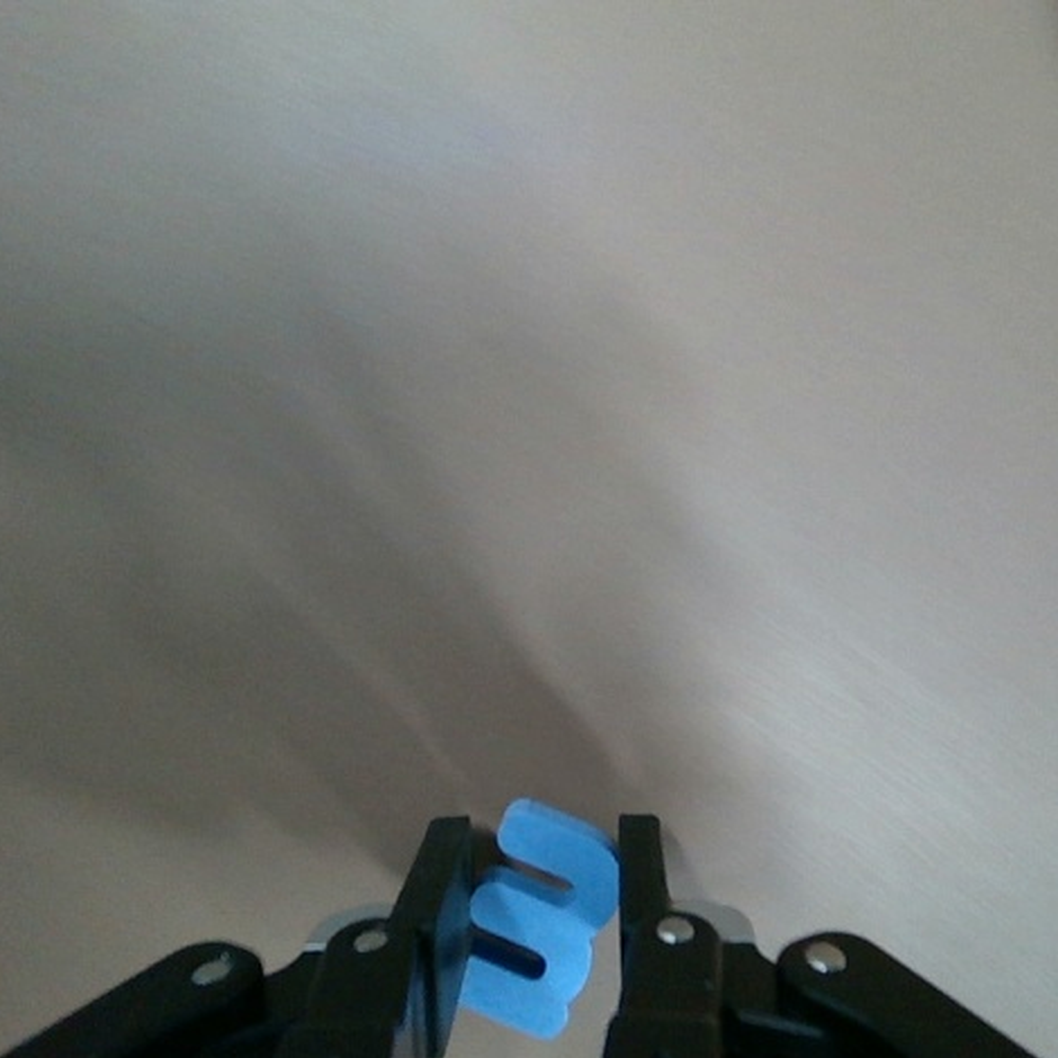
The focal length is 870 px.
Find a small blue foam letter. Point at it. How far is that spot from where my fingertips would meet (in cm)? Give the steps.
Where the fingertips would meet: at (544, 861), depth: about 16.4 cm
Small blue foam letter: at (539, 937), depth: about 15.3 cm
Forward = object depth - fingertip depth = 15.3 - 16.4 = -1.1 cm
Right of the fingertips: about 0.0 cm
Down from the fingertips: about 1.0 cm
Total distance = sqrt(forward^2 + right^2 + down^2) = sqrt((-1.1)^2 + 0.0^2 + 1.0^2) = 1.5 cm
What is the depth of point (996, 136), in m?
0.162
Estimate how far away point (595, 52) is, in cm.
16.1
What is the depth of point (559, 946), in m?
0.153
